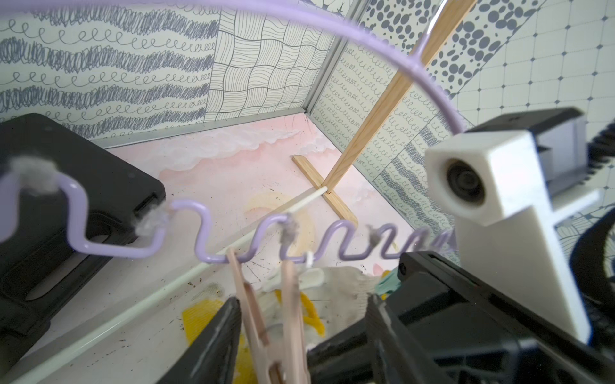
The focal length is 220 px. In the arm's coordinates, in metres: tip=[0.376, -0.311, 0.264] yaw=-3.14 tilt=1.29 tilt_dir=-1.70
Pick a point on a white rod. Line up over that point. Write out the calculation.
White rod: at (108, 328)
Where the gripper would land: (218, 377)
Offset right in the picture ≈ -0.123 m
Offset up in the picture ≈ 0.030 m
Picture right, in the arm's axes = (cos(yaw), sin(yaw)) = (cos(-3.14), sin(-3.14)) = (-1.000, -0.002)
Picture up, in the arm's axes = (-sin(yaw), cos(yaw)) = (0.002, -1.000)
Move = offset right × picture right + offset up × picture up = -0.123 × (-1.000, -0.002) + 0.030 × (0.002, -1.000) = (0.123, -0.030) m
Target = tip + move = (0.376, -0.311) + (0.123, -0.030) = (0.499, -0.341) m
Length of the move = √(0.123² + (-0.030)²) = 0.127 m
Lined up already (within 0.02 m)? 0.127 ≥ 0.02, so no
